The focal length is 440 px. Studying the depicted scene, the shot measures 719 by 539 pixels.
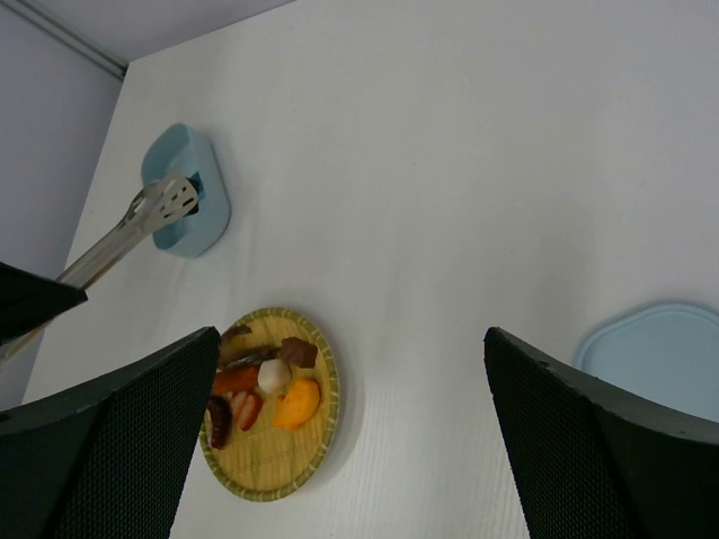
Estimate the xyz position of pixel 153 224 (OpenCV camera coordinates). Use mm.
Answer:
(-214, -46, 458)

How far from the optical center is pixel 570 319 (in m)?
0.32

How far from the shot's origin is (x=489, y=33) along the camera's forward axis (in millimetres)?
425

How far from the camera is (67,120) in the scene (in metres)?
0.80

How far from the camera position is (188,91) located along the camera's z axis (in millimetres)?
684

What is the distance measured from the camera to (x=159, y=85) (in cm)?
74.0

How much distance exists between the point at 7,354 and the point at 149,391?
1.208 ft

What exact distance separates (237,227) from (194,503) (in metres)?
0.31

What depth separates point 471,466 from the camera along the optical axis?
1.077ft

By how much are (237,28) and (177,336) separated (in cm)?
46.4

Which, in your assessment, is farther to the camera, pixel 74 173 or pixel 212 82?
pixel 74 173

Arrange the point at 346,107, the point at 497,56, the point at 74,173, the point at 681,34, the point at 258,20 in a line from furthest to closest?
1. the point at 74,173
2. the point at 258,20
3. the point at 346,107
4. the point at 497,56
5. the point at 681,34

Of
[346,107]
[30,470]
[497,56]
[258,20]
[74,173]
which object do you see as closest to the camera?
[30,470]

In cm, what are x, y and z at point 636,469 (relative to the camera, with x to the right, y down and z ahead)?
(4.4, 3.2, 6.9)

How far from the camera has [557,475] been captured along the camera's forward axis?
9.6cm

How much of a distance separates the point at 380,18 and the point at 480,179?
0.26 metres

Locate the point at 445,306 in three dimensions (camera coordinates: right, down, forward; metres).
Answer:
(0.073, 0.031, 0.373)

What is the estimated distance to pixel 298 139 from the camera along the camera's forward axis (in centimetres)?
52.6

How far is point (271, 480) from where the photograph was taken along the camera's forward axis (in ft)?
1.30

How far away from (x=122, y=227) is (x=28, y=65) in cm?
54.3

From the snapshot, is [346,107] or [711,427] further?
[346,107]

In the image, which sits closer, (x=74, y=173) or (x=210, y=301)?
(x=210, y=301)

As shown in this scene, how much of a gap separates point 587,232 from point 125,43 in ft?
2.78
